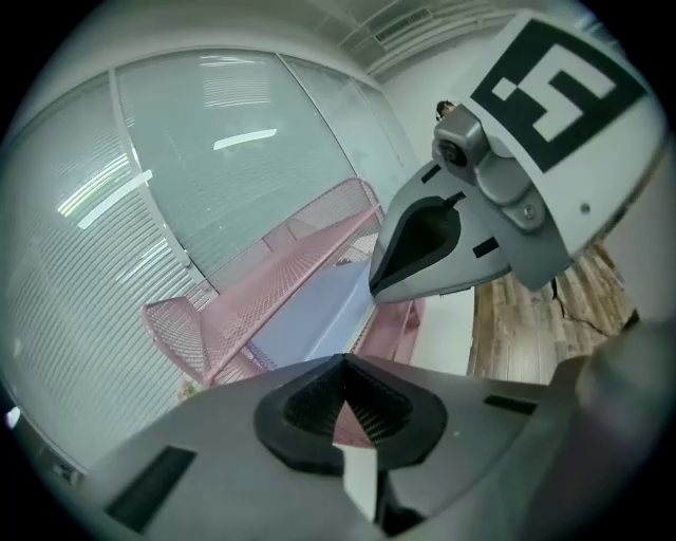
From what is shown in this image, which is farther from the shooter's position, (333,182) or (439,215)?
(333,182)

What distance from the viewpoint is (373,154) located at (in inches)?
47.77

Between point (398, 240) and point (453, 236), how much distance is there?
0.045 m

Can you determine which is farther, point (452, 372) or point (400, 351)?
point (400, 351)

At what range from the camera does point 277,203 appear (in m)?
0.636

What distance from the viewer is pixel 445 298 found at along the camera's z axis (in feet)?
1.037

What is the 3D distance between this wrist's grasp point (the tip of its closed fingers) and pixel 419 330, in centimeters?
24.9

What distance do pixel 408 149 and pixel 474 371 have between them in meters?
2.761

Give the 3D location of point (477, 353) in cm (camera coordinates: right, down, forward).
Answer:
(82.3, 49.1, 71.1)

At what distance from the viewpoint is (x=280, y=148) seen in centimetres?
63.4

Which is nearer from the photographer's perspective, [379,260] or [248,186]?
[379,260]

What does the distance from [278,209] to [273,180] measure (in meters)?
0.142

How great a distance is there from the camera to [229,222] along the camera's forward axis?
50.4 centimetres

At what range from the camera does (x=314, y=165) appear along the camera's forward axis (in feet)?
2.543

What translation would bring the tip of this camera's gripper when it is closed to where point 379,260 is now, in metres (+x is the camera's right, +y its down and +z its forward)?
(0.027, -0.063, 0.029)

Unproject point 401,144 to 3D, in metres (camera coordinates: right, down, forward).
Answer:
(0.871, -1.797, 1.810)

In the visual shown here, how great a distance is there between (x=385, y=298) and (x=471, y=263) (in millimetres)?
72

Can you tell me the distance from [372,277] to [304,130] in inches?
40.68

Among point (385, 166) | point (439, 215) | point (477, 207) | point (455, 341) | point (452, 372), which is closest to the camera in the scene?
point (477, 207)

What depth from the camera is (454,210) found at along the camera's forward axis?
8.4cm

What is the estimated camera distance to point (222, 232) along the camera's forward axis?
1.596 ft

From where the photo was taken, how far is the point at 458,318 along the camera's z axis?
26.2 cm

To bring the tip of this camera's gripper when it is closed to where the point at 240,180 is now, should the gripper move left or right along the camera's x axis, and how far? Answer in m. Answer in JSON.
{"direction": "left", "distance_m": 0.404}

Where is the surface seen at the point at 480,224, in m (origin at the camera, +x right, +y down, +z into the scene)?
(0.079, -0.027, 0.071)

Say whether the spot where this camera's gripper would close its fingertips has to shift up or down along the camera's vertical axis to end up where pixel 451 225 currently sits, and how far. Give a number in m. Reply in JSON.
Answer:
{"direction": "up", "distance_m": 0.082}

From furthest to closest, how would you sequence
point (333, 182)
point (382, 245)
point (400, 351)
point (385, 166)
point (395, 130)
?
1. point (395, 130)
2. point (385, 166)
3. point (333, 182)
4. point (400, 351)
5. point (382, 245)

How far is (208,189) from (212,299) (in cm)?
39.6
